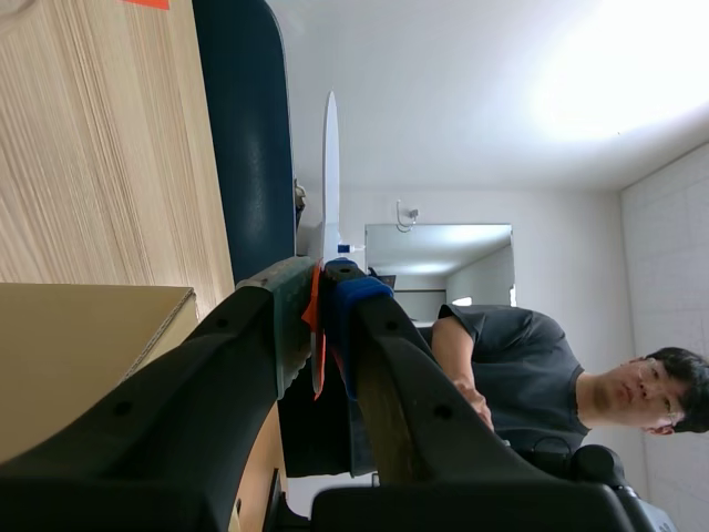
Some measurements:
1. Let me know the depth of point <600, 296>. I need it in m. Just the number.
2.722
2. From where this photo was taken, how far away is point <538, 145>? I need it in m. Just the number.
2.194
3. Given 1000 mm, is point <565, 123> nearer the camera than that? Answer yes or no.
No.
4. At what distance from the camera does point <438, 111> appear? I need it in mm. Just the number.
1887
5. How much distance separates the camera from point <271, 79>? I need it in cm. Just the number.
54.7
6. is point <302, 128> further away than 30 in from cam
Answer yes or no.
Yes.
